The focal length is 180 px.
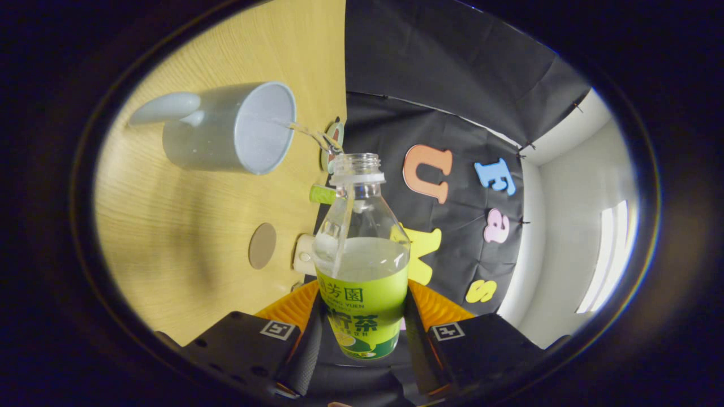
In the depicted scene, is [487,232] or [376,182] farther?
[487,232]

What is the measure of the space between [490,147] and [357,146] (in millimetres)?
887

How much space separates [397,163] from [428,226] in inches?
14.96

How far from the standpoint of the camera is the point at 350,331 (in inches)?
3.79

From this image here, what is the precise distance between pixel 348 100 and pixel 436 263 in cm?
107.8

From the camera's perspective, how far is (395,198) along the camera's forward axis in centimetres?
82.6

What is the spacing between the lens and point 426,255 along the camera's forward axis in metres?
0.83

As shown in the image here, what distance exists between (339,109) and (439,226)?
2.566 feet

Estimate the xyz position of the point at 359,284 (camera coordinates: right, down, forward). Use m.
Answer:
(-0.004, 0.046, 0.088)

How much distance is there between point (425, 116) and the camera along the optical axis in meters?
0.85

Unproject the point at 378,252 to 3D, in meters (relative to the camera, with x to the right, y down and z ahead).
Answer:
(0.006, 0.028, 0.093)

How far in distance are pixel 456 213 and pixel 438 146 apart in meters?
0.42

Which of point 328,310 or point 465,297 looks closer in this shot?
point 328,310

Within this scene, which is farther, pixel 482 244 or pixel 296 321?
pixel 482 244

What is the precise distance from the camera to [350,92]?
816 millimetres

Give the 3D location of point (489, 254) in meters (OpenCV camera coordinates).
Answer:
(0.728, 0.321, 0.869)

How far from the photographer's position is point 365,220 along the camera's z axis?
9.7cm

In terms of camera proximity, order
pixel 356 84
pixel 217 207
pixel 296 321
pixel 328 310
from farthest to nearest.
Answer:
pixel 356 84 → pixel 217 207 → pixel 328 310 → pixel 296 321

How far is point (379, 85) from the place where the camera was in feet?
2.44

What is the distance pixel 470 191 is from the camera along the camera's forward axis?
89.6 cm

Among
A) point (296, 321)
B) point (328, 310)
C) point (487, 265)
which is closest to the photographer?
point (296, 321)

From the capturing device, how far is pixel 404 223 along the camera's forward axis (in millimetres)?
828

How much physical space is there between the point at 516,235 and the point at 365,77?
1.44 meters
